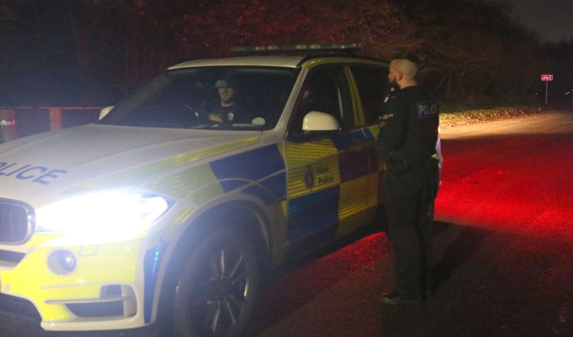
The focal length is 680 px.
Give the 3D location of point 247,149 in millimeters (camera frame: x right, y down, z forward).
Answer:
(-242, -116, 4143)

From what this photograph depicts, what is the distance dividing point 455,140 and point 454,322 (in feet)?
47.1

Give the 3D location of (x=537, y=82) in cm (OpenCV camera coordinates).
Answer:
(2939, -1013, 7992)

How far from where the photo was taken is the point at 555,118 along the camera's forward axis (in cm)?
3246

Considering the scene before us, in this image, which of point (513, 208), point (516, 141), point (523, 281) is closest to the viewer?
point (523, 281)

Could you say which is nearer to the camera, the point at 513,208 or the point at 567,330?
the point at 567,330

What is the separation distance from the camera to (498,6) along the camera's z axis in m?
49.3

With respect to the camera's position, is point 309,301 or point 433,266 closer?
point 309,301

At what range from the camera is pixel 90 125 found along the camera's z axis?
5.06m

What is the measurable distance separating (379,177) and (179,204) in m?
2.39

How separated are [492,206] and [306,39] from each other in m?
11.6

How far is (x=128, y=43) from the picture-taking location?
20.6 metres

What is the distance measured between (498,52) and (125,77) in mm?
33282

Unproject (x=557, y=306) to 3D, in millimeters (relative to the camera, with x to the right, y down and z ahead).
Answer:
(1916, 973, 4840)

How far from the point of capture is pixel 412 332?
4.33 meters

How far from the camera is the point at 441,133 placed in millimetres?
21640

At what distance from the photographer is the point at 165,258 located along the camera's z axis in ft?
11.2

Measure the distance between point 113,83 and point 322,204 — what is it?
60.1 ft

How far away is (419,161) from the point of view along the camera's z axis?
15.0 feet

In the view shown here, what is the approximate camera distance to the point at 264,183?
13.6 ft

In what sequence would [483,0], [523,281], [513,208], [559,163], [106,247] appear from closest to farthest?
1. [106,247]
2. [523,281]
3. [513,208]
4. [559,163]
5. [483,0]

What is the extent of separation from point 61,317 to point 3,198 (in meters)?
0.70

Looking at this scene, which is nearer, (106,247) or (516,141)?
(106,247)
